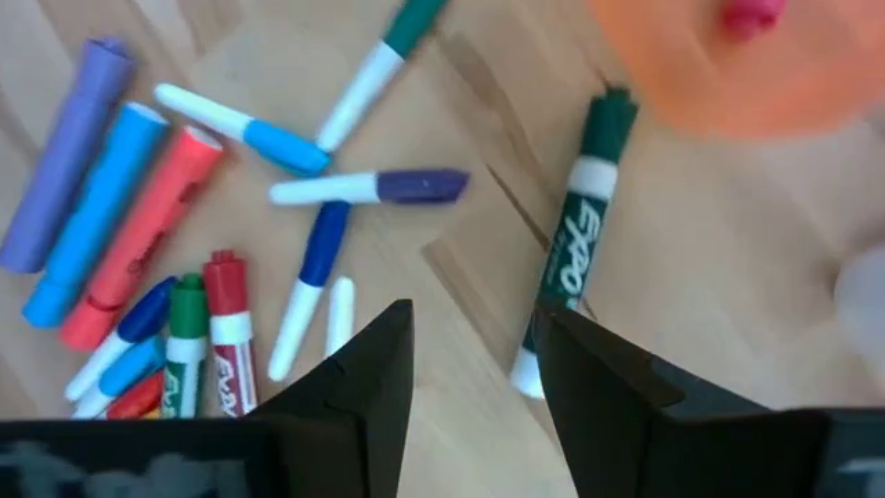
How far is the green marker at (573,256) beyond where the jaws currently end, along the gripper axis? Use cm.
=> Roughly 6.5 centimetres
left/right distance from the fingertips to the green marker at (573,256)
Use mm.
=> 41 millimetres to the right
